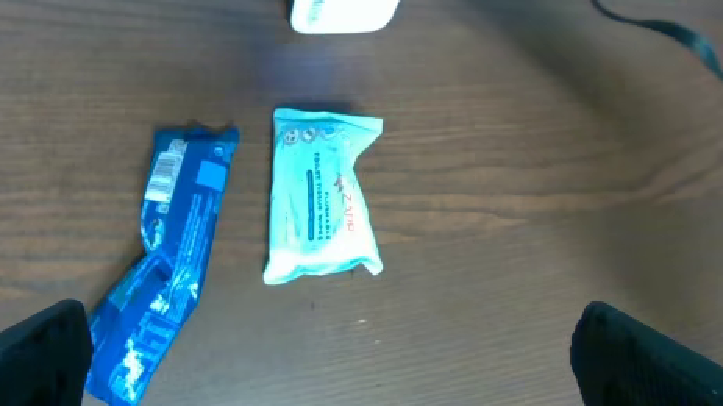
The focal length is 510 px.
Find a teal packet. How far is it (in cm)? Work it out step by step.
Pixel: (322, 242)
Edges: (323, 113), (323, 274)
Span in pixels = 274 - 113 = 161 px
True span ≈ 11.8 cm
Distance from the camera = focal length · true span / span in pixels = 510 · 11.8 / 161 = 37.4 cm
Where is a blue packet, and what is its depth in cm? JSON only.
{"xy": [139, 319], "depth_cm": 30.5}
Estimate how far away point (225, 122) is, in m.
0.391
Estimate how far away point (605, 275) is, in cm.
42.8
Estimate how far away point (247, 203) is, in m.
0.375
